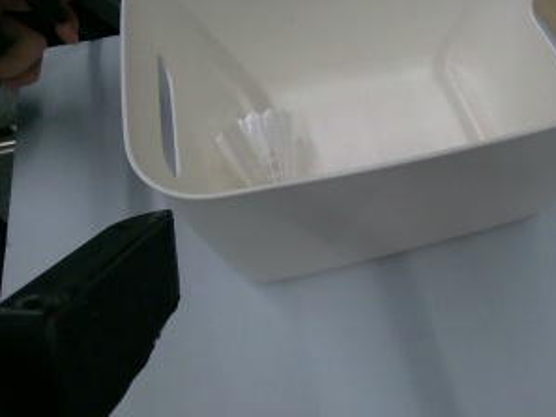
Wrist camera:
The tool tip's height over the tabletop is 182 mm.
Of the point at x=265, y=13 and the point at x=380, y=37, the point at x=380, y=37 is lower.
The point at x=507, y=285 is 0 mm above the tabletop.
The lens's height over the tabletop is 285 mm.
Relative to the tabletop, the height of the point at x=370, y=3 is 71 mm.
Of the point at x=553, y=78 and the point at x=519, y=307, the point at x=553, y=78 is higher.
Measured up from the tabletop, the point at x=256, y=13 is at 83 mm.
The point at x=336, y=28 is 56 mm above the tabletop.
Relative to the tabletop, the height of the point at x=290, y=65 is 30 mm.
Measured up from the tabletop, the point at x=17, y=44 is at 80 mm.
